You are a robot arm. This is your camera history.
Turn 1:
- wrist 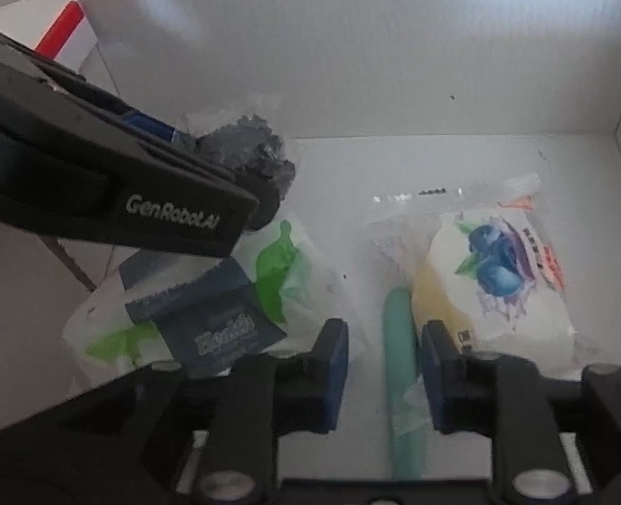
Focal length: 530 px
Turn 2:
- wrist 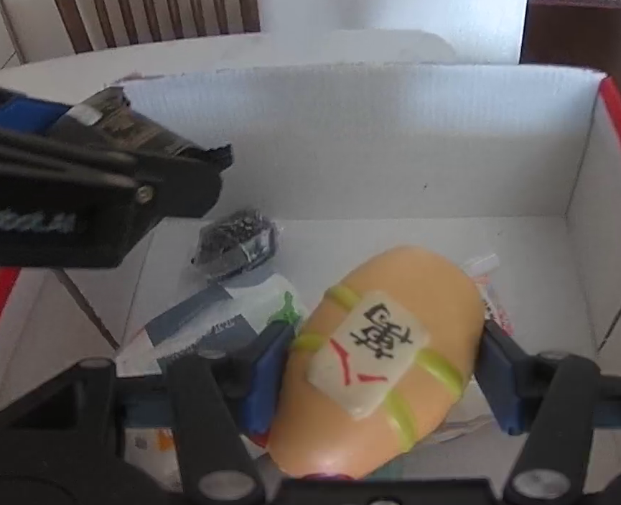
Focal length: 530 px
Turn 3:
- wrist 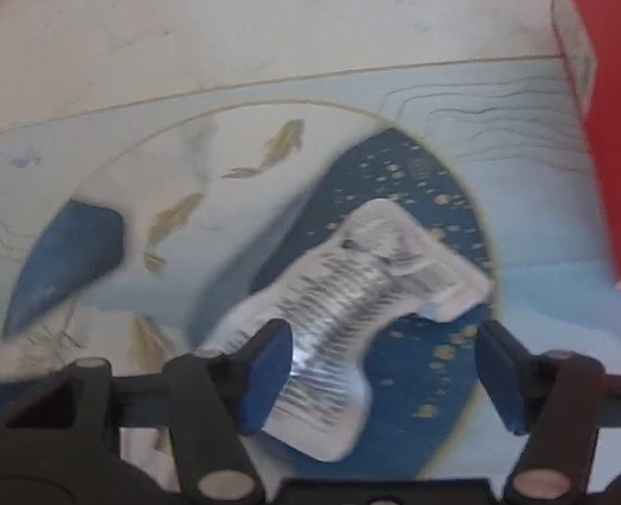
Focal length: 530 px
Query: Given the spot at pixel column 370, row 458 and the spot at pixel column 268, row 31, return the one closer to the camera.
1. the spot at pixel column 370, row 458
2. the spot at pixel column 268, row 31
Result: 1. the spot at pixel column 370, row 458
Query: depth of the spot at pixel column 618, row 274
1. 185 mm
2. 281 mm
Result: 1. 185 mm
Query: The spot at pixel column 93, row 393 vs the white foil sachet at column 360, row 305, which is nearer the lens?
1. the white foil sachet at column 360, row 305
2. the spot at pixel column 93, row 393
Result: 2. the spot at pixel column 93, row 393
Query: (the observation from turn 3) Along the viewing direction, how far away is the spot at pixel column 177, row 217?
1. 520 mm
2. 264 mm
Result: 2. 264 mm
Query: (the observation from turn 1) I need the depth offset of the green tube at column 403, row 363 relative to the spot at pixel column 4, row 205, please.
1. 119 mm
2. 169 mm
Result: 1. 119 mm
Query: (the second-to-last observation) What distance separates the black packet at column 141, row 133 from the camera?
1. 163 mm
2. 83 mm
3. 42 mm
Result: 1. 163 mm
